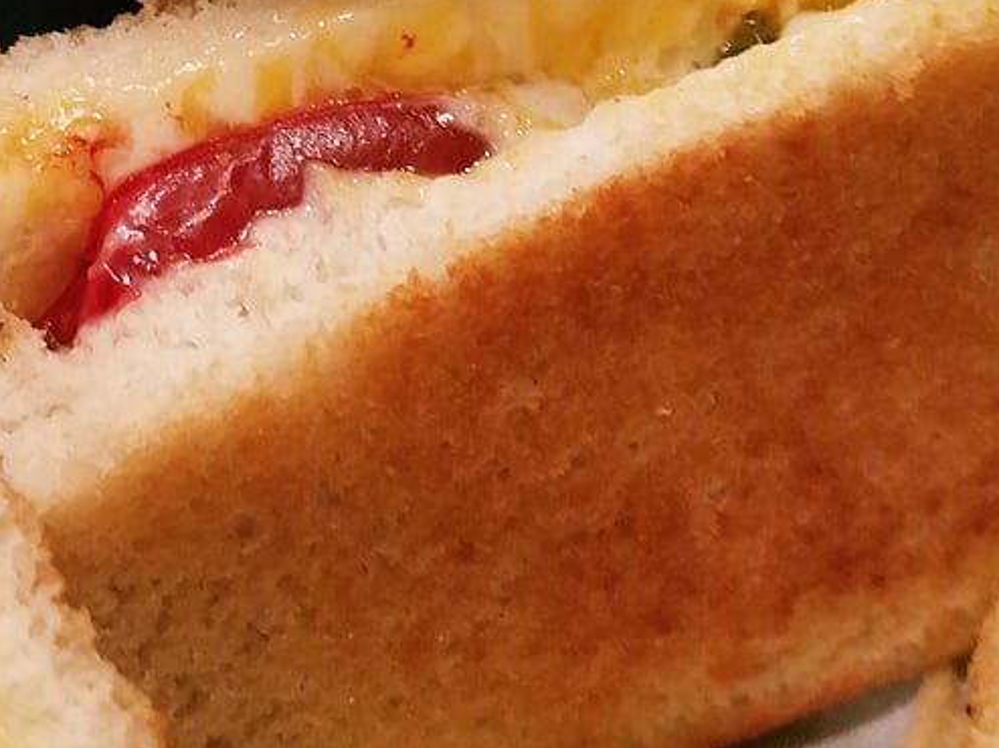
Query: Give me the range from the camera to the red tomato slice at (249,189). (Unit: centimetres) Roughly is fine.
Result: 24 cm
